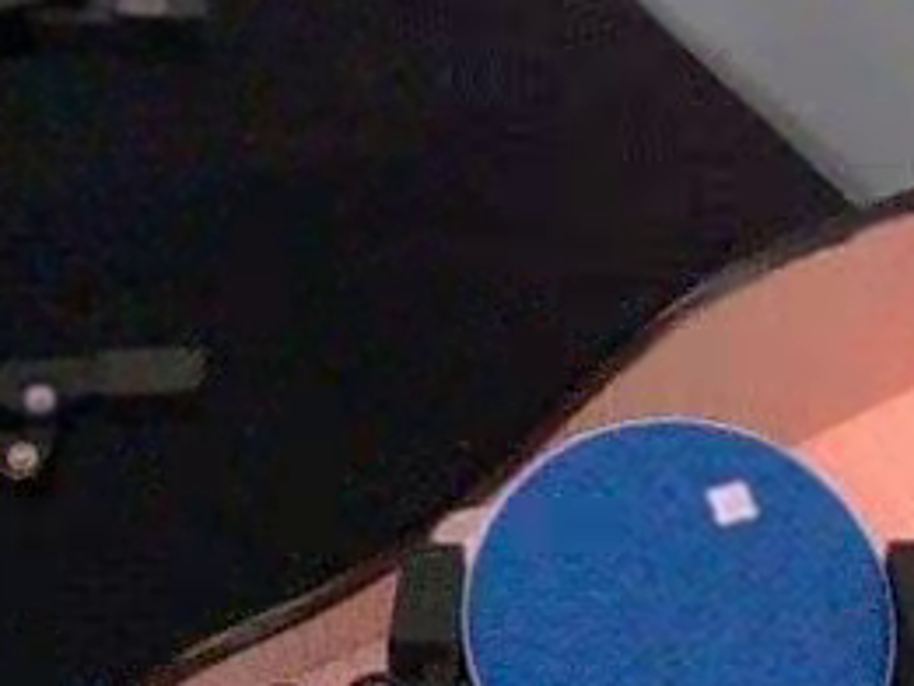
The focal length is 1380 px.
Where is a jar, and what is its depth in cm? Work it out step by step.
Location: (674, 628)
Endpoints: (466, 666), (889, 642)
Apparent size = sqrt((889 - 466)**2 + (666 - 642)**2) = 424 px
Real size ~ 4.5 cm
Depth = focal length * real size / apparent size = 1380 * 4.5 / 424 = 14.6 cm
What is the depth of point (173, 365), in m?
0.235
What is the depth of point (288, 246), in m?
0.422
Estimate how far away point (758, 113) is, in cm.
49.3
